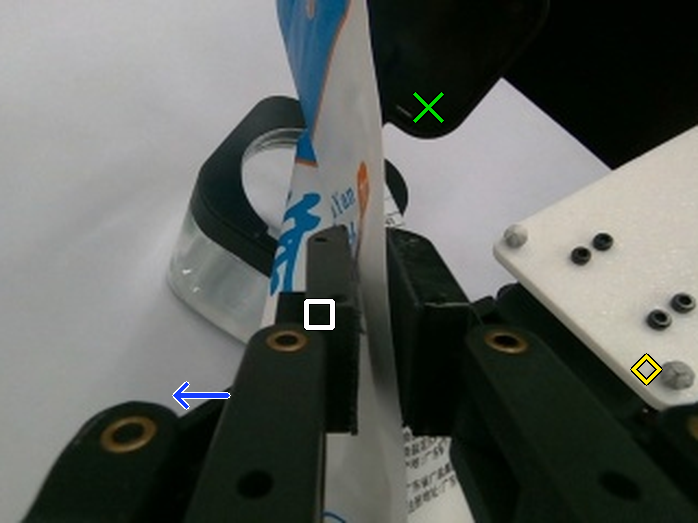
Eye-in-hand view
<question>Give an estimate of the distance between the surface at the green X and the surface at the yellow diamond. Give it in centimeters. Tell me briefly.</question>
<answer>Roughly 13.1cm in a straight line.</answer>
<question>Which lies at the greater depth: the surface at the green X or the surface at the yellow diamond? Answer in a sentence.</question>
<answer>The surface at the green X sits farther back.</answer>
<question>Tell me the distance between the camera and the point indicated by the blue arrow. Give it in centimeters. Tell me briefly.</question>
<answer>19.8cm from the camera.</answer>
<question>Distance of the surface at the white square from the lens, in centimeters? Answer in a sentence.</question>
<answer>That's 7.9cm.</answer>
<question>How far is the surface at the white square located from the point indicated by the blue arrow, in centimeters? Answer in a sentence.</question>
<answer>It's about 14.6cm.</answer>
